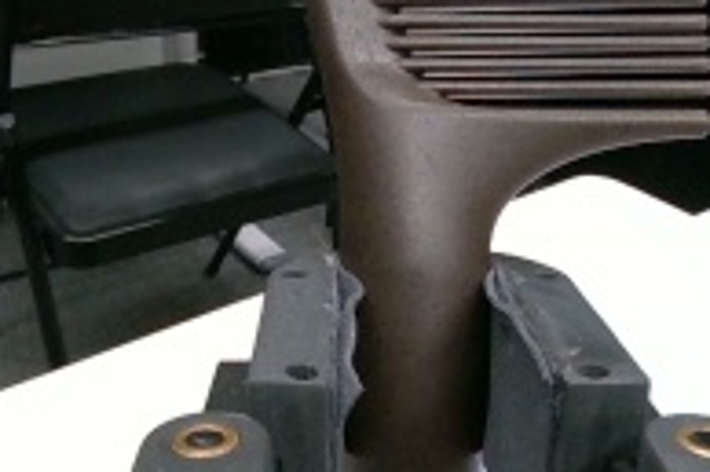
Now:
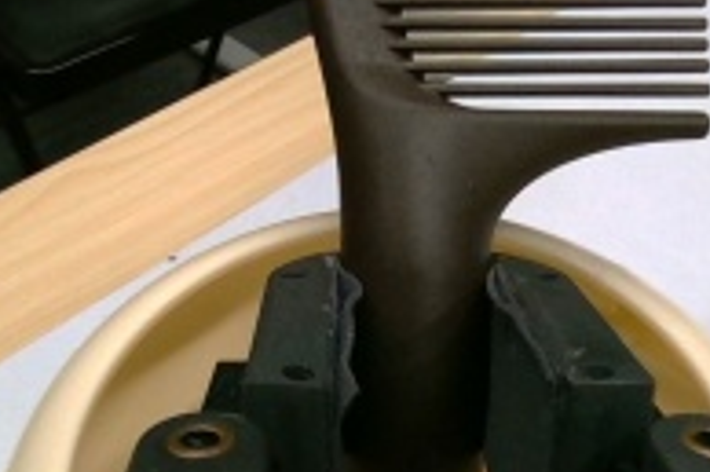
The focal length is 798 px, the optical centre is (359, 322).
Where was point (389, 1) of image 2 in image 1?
moved
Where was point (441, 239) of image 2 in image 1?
moved
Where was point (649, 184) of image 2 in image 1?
hidden
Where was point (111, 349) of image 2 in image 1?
out of view
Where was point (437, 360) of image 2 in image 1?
moved
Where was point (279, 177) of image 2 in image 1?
hidden
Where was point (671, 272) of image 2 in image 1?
out of view
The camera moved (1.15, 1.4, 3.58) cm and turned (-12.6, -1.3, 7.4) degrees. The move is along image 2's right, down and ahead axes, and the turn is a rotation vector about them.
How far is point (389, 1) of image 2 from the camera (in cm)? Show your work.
Match in image 1: it moved, so can't triangulate
Estimated depth ~ 10.3 cm
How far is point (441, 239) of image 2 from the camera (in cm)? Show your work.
Match in image 1: it moved, so can't triangulate
Estimated depth ~ 9.8 cm
